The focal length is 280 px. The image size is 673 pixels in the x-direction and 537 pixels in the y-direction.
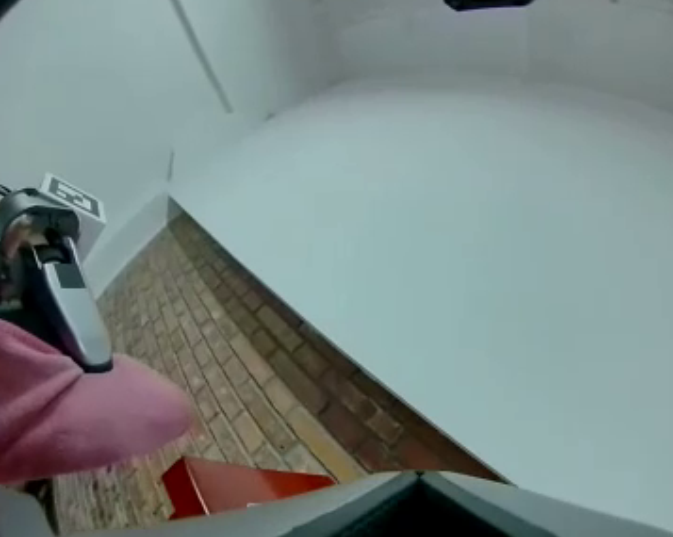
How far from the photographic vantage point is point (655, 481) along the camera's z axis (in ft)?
0.46

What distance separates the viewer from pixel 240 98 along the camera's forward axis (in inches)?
87.55

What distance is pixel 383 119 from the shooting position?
1.26 m

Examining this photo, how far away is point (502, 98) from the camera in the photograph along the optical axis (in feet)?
3.54

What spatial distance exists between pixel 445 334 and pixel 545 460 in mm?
246

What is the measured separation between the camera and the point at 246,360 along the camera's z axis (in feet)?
2.58

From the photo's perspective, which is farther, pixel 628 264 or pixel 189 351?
pixel 189 351

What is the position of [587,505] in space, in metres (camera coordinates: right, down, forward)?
(0.284, 0.275, 0.172)

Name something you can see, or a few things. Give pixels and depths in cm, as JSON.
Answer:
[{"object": "box", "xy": [230, 487], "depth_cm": 16.7}]

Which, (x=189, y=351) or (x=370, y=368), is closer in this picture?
(x=370, y=368)

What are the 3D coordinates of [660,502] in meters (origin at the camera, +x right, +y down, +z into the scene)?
(0.377, 0.269, 0.118)

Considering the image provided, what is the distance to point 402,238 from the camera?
63.9cm

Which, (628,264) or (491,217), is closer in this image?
(628,264)

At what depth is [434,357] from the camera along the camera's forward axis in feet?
1.34

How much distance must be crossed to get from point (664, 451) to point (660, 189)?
0.68 metres

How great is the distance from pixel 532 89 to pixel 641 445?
152.5 cm

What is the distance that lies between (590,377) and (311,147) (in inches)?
52.06

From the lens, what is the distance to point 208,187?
156.6 centimetres
